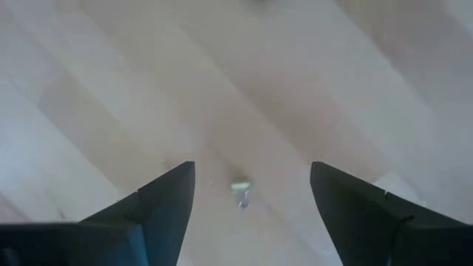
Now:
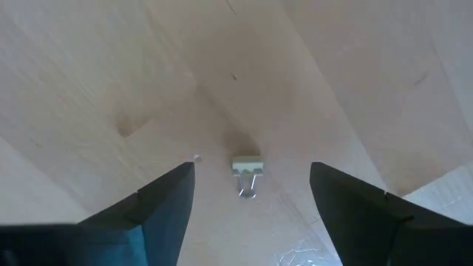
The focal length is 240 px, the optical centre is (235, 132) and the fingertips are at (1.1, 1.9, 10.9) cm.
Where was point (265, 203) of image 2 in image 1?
[256, 213]
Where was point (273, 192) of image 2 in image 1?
[262, 204]
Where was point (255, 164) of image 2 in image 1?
[246, 184]
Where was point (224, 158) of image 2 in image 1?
[226, 183]
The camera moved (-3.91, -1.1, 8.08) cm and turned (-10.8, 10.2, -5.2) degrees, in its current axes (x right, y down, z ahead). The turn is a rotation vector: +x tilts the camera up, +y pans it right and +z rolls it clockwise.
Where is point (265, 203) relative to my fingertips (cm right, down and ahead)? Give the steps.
Match in image 1: (256, 213)
Lens distortion: small
Corrected for the turn = (256, 213) rotated by (10.8, -10.2, 5.2) degrees = (208, 165)
Disparity in x = 208 - 265 = -57 px
Pixels from centre = 208 - 235 = -27 px
Depth = (focal length * move right - pixels from centre * move ahead) / disparity = (240 * (-3.91) - (-27) * 8.08) / (-57) = (-938.4 - (-218.16)) / (-57) = -720.24 / (-57) = 12.6 cm
Right of the camera = (x - centre x) * depth / focal length = (265 - 235) * 12.6 / 240 = 1.6 cm
Down from the camera = (y - centre y) * depth / focal length = (203 - 132) * 12.6 / 240 = 3.7 cm
From the fingertips = (right, down, depth) - fingertips = (1.6, 3.7, 12.6) - (1.1, 1.9, 10.9) = (0.5, 1.8, 1.7) cm
Would the fingertips close on that exact spot? no
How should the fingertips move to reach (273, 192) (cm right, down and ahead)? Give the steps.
Match in image 1: (262, 204)
Lens distortion: small
Corrected for the turn = (262, 204) rotated by (10.8, -10.2, 5.2) degrees = (214, 157)
Disparity in x = 214 - 273 = -59 px
Pixels from centre = 214 - 235 = -21 px
Depth = (focal length * move right - pixels from centre * move ahead) / disparity = (240 * (-3.91) - (-21) * 8.08) / (-59) = (-938.4 - (-169.68)) / (-59) = -768.72 / (-59) = 13.0 cm
Right of the camera = (x - centre x) * depth / focal length = (273 - 235) * 13.0 / 240 = 2.1 cm
Down from the camera = (y - centre y) * depth / focal length = (192 - 132) * 13.0 / 240 = 3.2 cm
From the fingertips = (right, down, depth) - fingertips = (2.1, 3.2, 13.0) - (1.1, 1.9, 10.9) = (1.0, 1.3, 2.1) cm
Would the fingertips close on that exact spot? no
